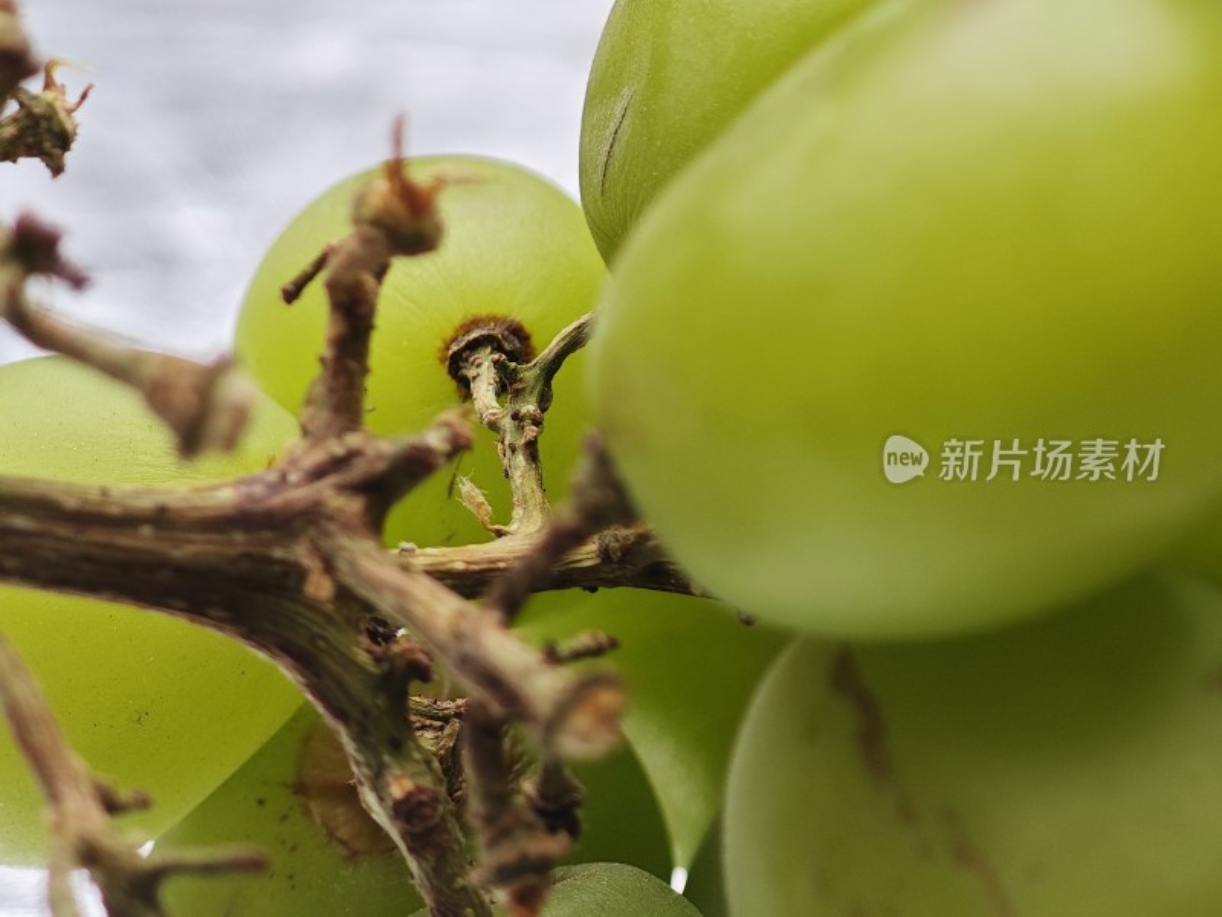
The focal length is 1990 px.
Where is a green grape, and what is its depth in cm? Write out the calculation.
Location: (426, 312)
Edge pixels: (295, 410), (558, 190)
Span in the image = √((558 − 295)² + (410 − 190)²) = 343 px
Actual span ≈ 1.7 cm
Distance = focal length × actual span / span in the image = 1990 × 1.7 / 343 = 9.9 cm
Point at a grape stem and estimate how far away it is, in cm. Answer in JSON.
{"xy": [517, 410], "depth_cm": 9.0}
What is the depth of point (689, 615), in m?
0.093
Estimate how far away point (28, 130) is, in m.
0.080
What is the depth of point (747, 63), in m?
0.081
